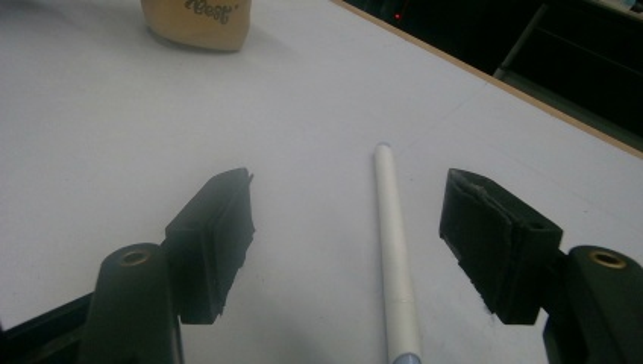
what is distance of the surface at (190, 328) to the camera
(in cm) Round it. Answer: Approximately 12 cm.
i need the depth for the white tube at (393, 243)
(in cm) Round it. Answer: Approximately 16 cm.
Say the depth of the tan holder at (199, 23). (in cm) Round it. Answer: Approximately 24 cm.
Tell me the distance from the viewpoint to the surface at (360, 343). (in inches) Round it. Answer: Approximately 5 in.
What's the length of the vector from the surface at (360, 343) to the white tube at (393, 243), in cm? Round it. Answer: Approximately 5 cm.
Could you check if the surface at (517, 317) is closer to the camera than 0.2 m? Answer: Yes.
